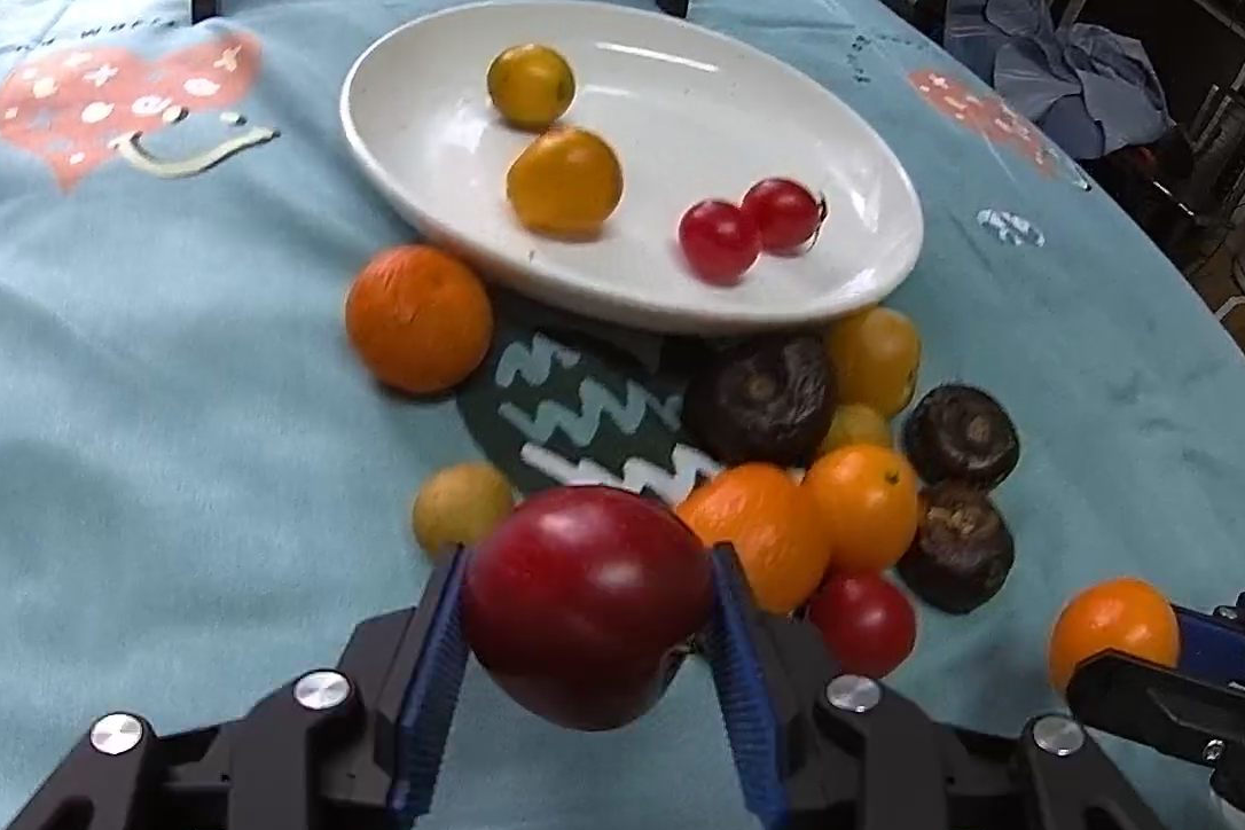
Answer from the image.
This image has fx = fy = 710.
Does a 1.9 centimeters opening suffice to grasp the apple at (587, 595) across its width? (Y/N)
N
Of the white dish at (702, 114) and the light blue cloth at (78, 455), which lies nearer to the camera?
The light blue cloth
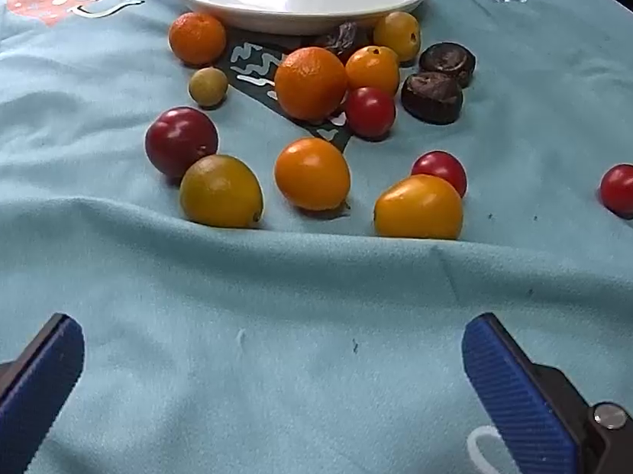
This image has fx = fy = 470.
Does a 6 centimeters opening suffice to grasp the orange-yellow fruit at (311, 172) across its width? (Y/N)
Y
